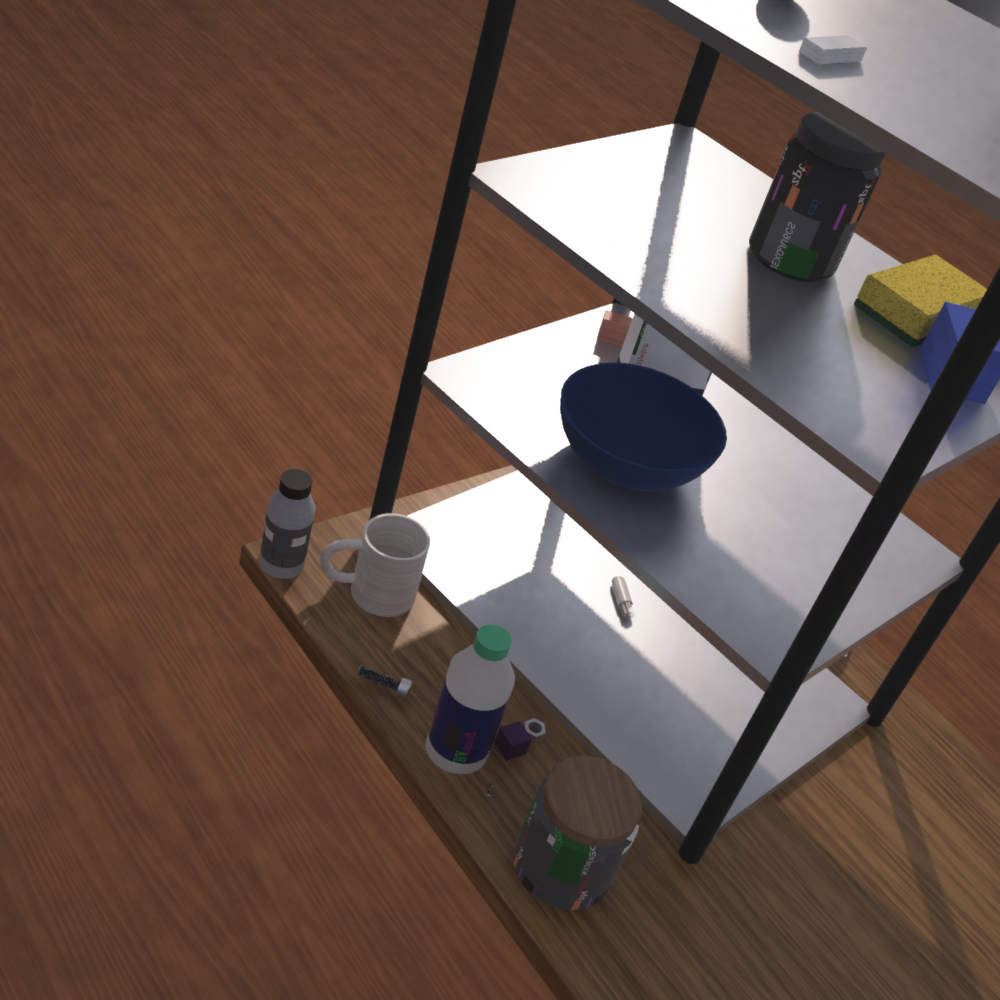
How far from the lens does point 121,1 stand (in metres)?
4.015

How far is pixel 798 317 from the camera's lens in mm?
1057

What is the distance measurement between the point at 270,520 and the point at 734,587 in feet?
1.475

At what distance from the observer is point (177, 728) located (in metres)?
2.070

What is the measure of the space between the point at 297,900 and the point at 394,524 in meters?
0.823

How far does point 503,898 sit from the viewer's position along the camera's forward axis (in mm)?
1100

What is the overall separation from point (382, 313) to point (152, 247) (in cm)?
55.0

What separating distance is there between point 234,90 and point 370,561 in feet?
9.288

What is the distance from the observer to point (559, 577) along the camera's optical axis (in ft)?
4.561

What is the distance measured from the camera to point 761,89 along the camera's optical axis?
4708 millimetres

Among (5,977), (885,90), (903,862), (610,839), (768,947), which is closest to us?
(885,90)

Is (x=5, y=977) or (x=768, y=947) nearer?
(x=768, y=947)

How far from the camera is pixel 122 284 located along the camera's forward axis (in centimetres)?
292.2

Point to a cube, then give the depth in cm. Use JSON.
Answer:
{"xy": [512, 740], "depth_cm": 119.8}

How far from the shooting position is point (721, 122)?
14.428 ft

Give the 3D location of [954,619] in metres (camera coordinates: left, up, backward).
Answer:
(-0.933, -0.245, -2.722)

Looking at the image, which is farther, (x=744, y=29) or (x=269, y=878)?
(x=269, y=878)

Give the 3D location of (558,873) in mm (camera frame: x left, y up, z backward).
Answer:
(-47, -301, -1069)
